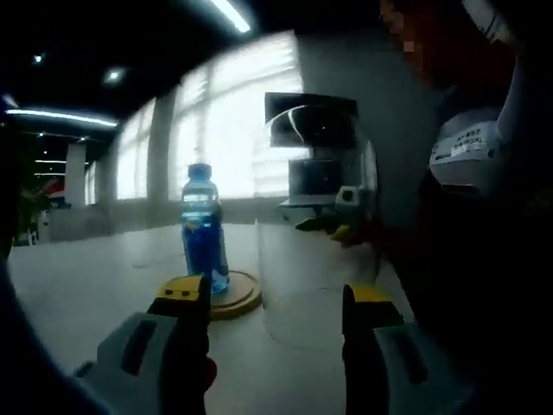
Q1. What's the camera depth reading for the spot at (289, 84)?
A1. Depth: 1.375 m.

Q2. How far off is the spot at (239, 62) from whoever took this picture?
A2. Roughly 1.590 m.

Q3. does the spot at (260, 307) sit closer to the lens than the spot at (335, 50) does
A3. yep

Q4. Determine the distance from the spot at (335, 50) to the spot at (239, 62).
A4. ~1.066 m

